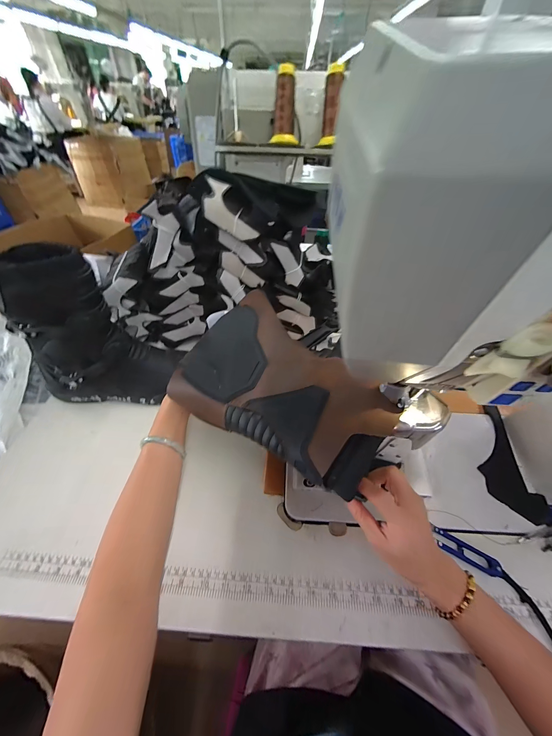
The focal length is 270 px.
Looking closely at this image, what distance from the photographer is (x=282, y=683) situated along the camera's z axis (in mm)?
413

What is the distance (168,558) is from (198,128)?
88.9 cm

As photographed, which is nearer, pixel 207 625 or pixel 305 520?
pixel 207 625

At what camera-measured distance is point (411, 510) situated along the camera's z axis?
27.7 centimetres

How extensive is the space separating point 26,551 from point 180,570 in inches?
8.19

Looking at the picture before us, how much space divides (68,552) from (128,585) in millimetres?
167

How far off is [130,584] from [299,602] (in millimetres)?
191

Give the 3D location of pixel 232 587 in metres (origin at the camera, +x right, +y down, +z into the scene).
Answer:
(-0.053, 0.266, 0.331)

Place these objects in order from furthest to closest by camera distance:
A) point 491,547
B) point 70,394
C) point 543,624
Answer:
point 70,394 > point 491,547 > point 543,624

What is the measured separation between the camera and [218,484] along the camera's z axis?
0.417 m

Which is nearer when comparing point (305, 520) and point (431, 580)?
point (431, 580)

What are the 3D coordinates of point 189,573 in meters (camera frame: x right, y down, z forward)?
(-0.108, 0.257, 0.342)

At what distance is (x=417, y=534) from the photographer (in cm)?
27.4

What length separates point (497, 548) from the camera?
367mm

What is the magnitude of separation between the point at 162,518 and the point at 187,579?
0.301 ft

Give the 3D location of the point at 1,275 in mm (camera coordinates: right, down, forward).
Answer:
(-340, -114, 338)

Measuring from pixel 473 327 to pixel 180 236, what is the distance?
18.80 inches

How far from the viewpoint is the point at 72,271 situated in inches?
14.50

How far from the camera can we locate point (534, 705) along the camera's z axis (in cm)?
24.0

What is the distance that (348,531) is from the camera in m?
0.374

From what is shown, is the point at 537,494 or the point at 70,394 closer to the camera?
the point at 537,494

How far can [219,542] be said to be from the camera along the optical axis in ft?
1.194

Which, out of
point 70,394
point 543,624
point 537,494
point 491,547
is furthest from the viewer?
point 70,394
